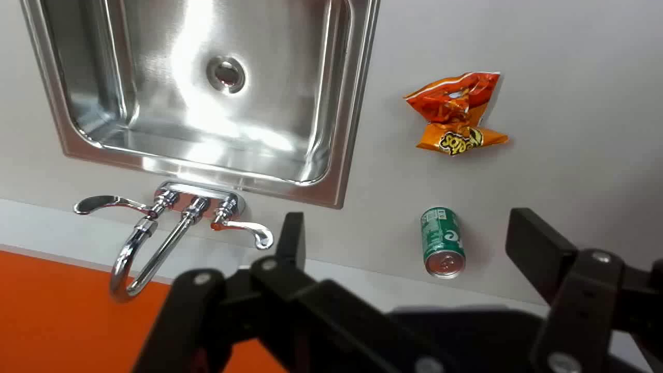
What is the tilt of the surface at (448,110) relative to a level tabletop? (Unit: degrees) 31 degrees
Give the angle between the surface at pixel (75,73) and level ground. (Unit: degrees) 85 degrees
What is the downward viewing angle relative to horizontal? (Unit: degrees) 57 degrees
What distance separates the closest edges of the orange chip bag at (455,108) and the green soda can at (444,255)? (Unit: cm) 12 centimeters
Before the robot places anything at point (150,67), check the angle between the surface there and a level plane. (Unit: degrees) 3 degrees
